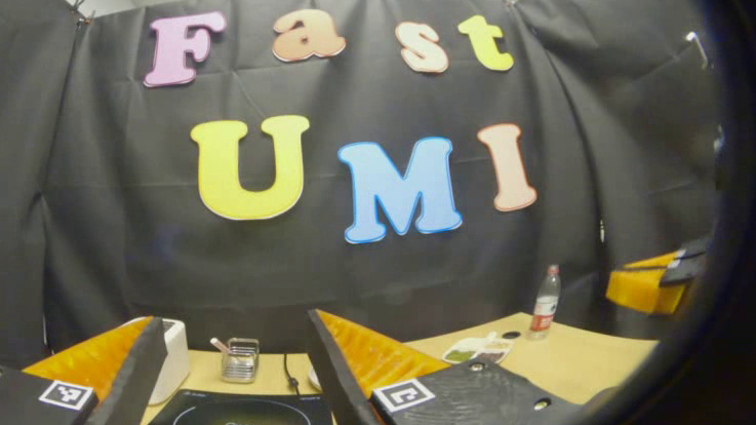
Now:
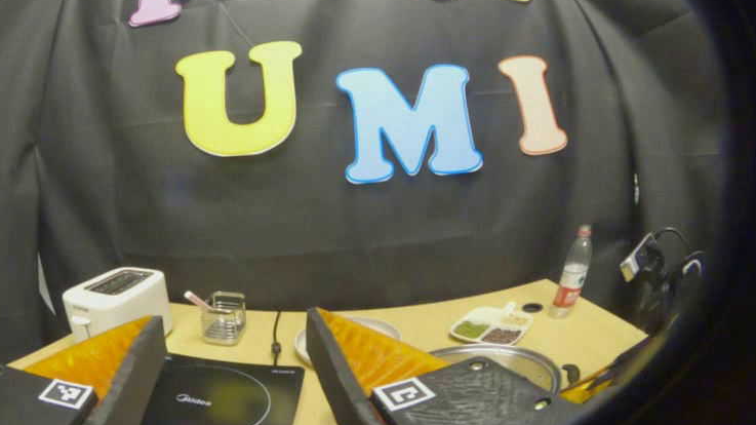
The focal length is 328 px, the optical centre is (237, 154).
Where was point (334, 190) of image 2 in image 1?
[334, 249]
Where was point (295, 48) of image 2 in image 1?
[304, 123]
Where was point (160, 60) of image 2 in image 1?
[174, 123]
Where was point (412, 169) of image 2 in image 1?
[402, 230]
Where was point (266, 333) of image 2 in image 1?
[278, 371]
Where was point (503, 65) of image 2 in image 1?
[482, 134]
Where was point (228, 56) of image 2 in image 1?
[241, 127]
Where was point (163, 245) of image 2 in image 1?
[173, 297]
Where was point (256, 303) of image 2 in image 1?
[266, 347]
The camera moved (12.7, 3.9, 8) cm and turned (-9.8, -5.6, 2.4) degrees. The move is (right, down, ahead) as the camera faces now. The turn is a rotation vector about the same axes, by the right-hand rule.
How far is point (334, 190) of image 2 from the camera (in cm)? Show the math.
Match in image 1: (334, 249)
Lens distortion: too large to triangulate
Depth ≈ 79.4 cm
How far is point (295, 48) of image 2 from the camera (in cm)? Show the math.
Match in image 1: (304, 123)
Lens distortion: too large to triangulate
Depth ≈ 85.0 cm
